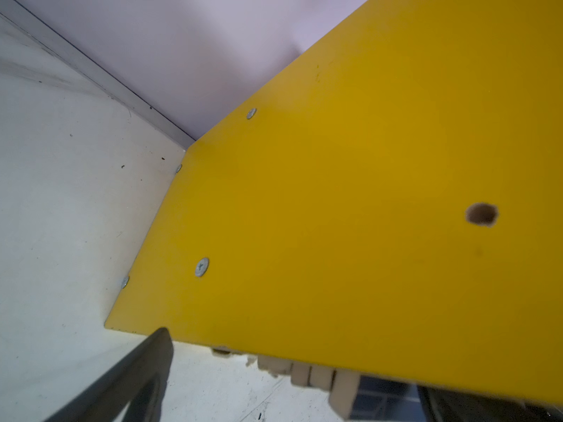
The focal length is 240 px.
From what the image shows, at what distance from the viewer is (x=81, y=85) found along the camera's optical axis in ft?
0.798

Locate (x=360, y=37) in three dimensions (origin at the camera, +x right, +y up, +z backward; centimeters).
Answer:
(4.7, 9.6, -13.6)

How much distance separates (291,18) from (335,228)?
0.669ft

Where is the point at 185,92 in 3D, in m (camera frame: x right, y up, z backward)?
(-0.113, 0.132, -0.288)

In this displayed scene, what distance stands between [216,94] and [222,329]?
25.6cm

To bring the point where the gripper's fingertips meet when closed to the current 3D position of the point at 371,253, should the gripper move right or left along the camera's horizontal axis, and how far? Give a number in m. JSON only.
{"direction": "right", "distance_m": 0.023}

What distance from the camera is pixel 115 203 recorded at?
242 millimetres

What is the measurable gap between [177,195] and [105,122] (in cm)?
10.2

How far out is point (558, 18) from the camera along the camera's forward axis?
2.50 inches

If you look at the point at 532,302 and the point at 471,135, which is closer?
the point at 532,302

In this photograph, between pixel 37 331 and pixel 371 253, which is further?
pixel 37 331

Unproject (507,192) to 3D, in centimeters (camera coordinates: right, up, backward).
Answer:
(5.5, 0.4, -5.5)

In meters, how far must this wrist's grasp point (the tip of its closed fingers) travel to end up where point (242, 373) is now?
0.253

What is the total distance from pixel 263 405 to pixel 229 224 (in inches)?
11.06

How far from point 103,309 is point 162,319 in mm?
111

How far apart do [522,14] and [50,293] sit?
0.310 metres

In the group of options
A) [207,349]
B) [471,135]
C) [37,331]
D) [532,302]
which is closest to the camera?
[532,302]

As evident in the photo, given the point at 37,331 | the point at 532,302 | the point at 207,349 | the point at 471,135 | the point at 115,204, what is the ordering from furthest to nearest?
1. the point at 207,349
2. the point at 115,204
3. the point at 37,331
4. the point at 471,135
5. the point at 532,302

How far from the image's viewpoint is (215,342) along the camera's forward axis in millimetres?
105

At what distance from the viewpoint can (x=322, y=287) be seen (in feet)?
0.262

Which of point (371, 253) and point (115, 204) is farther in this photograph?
point (115, 204)

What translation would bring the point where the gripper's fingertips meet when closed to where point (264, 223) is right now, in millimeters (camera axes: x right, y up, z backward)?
(-13, 44, -25)

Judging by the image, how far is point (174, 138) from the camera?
1.027 ft

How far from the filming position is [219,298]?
0.118m

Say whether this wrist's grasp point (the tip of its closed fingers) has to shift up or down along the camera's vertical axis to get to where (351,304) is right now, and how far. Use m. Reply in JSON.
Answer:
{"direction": "up", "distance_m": 0.024}

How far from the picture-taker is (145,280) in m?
0.196

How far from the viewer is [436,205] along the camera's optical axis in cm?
6.5
